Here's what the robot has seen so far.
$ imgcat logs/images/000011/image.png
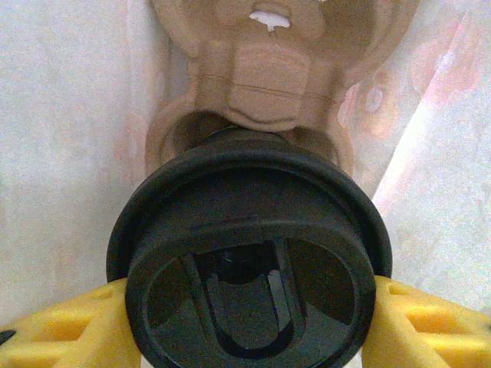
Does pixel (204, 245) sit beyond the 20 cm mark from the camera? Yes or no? no
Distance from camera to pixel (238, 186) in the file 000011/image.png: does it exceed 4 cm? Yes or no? yes
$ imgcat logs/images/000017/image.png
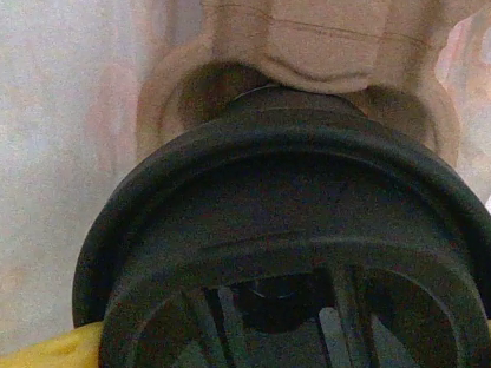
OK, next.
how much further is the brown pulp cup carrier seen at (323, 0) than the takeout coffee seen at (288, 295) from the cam My estimate is 4.7 cm.
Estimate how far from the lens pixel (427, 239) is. Approximately 7.4 cm.
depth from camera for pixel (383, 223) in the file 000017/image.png About 7.4 cm.
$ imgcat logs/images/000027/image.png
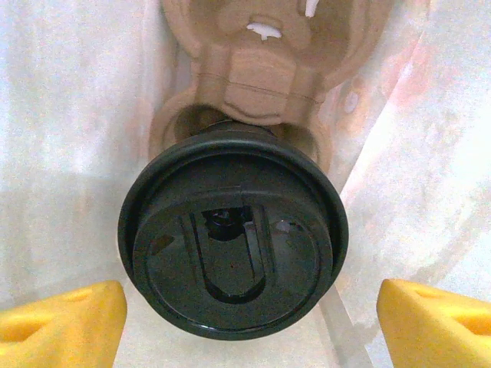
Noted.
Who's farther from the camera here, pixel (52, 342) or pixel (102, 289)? Pixel (102, 289) is further.
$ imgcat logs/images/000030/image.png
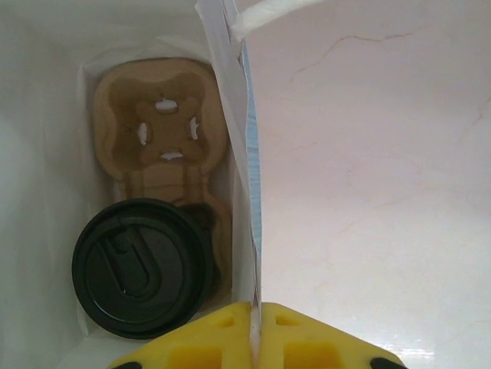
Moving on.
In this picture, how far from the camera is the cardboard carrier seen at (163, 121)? 32.6 cm or so.
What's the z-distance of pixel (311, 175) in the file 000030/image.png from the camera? It's 34.6 cm away.
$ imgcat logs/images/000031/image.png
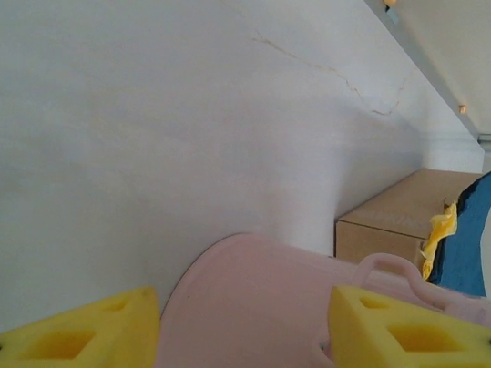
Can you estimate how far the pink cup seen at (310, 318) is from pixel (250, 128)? Straight line: 9.1 cm.
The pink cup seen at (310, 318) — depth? 11.7 cm.
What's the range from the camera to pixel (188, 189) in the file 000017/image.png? It's 8.8 cm away.
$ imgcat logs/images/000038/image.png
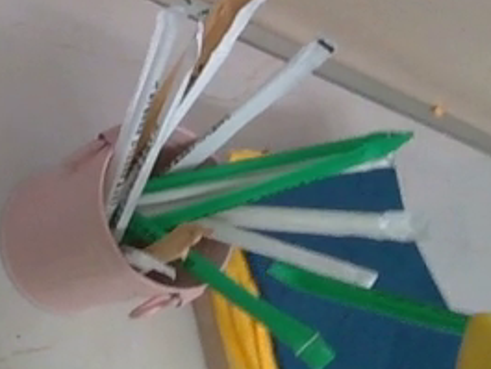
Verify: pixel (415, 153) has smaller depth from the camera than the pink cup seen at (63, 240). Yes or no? no
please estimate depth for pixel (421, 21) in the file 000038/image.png It's roughly 70.9 cm from the lens.
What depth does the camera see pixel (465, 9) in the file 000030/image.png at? Approximately 35.2 cm.
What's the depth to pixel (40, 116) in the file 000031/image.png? It's roughly 10.1 cm from the lens.
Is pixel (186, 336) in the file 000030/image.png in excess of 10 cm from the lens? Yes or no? no
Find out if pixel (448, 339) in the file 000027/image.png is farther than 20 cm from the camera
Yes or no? no
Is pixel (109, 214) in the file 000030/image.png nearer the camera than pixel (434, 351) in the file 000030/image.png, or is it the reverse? Should be pixel (109, 214) in the file 000030/image.png.
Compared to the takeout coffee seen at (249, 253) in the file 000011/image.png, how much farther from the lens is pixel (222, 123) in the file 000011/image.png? Depth difference is 6.8 cm.
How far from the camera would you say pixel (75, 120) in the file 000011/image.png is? It's about 17.3 cm away.
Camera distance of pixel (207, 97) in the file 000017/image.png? Its depth is about 15.1 cm.
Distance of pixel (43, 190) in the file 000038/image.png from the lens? Approximately 41.5 cm.
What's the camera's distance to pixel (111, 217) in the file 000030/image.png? Looks like 24.8 cm.
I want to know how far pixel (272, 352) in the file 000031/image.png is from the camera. 11.6 cm or so.
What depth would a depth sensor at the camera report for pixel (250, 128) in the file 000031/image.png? The depth is 17.2 cm.
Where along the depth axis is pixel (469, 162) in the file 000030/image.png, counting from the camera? Estimated at 35.1 cm.
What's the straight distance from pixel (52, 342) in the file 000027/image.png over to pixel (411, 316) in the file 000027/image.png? That's roughly 8.4 cm.
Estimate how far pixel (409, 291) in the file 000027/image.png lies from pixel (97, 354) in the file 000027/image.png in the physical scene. Best guess: 8.4 cm.
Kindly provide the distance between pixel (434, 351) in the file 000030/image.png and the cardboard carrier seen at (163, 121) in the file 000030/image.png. Just about 34.5 cm.
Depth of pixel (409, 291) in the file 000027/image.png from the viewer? It's roughly 7.9 cm from the lens.
